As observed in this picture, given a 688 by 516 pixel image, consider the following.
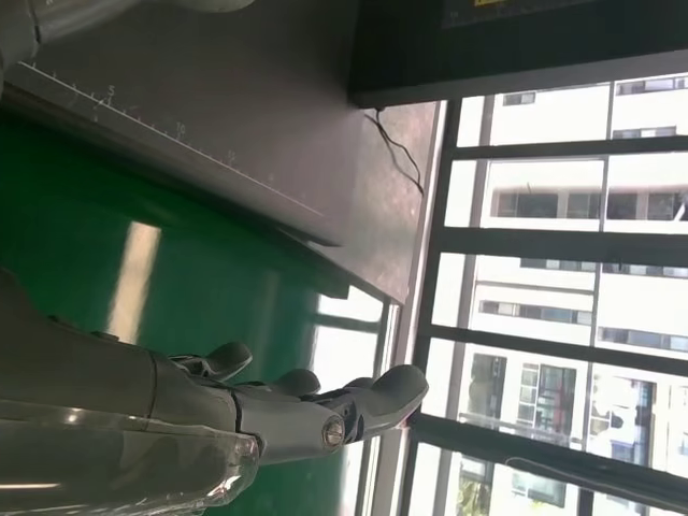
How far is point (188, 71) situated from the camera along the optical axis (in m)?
0.267

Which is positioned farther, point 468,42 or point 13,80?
point 468,42

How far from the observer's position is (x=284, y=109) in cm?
35.4

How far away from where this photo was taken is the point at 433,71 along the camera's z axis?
1.328ft

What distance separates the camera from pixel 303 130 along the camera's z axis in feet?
1.248

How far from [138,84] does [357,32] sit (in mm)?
270

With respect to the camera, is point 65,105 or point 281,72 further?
point 281,72

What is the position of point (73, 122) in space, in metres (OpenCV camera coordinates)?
(-0.131, -0.066, 0.213)

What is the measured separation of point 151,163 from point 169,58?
0.060m

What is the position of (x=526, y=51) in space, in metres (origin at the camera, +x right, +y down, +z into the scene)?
(0.140, -0.161, 0.373)

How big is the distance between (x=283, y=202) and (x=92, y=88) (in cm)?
17.1

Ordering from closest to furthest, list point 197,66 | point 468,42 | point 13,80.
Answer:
1. point 13,80
2. point 197,66
3. point 468,42

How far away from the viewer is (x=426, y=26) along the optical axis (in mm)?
415

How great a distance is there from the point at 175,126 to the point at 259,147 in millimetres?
79

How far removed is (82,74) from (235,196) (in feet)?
0.410

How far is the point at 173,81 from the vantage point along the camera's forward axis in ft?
0.846

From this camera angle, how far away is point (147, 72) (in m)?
0.242

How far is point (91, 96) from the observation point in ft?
0.708

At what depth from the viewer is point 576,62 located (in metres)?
0.355

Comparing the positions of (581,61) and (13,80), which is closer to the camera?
(13,80)

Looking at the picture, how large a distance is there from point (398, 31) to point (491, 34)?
0.275 feet

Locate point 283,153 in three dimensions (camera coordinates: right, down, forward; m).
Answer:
(-0.048, -0.081, 0.359)

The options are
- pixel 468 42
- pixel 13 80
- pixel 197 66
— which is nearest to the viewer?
pixel 13 80
